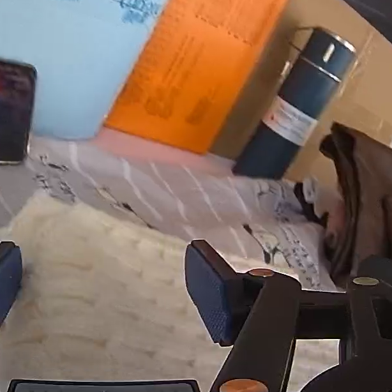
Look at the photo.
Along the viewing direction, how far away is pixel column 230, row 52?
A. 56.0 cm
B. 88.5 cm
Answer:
A. 56.0 cm
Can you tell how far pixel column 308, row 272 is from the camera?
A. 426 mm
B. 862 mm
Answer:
A. 426 mm
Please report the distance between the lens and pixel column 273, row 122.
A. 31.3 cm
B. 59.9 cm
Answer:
B. 59.9 cm
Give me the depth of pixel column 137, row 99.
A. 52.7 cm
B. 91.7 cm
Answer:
A. 52.7 cm
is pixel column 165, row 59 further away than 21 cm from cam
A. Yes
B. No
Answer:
A. Yes
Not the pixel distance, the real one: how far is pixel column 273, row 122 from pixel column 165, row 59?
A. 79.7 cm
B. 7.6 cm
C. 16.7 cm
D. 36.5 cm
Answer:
C. 16.7 cm
